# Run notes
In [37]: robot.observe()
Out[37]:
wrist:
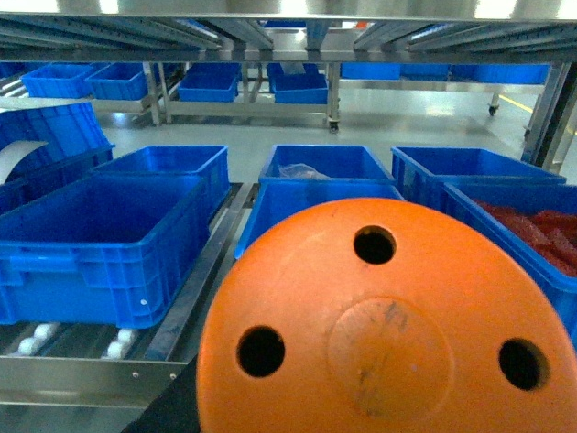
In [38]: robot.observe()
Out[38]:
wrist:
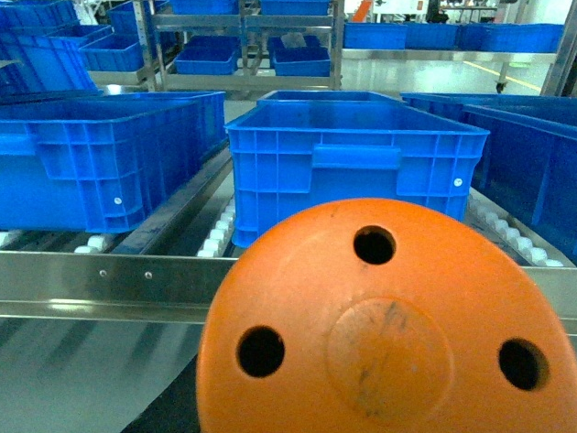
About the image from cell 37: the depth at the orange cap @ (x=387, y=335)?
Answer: About 7.1cm.
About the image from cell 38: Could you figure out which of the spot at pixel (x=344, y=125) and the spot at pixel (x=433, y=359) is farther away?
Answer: The spot at pixel (x=344, y=125).
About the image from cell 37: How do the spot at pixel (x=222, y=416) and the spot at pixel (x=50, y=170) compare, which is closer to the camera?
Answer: The spot at pixel (x=222, y=416).
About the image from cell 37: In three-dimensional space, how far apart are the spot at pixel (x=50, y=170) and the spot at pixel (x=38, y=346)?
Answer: About 61.6cm.
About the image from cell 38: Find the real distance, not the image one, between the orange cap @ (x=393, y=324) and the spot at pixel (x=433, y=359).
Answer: About 0.9cm.
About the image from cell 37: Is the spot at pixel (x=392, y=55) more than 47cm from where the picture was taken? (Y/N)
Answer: Y.
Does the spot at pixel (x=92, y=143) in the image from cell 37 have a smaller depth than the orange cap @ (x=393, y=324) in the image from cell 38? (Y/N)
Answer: N.
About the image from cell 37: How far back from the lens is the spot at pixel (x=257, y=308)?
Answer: About 7.8cm.
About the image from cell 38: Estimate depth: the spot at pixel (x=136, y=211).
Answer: About 55.3cm.
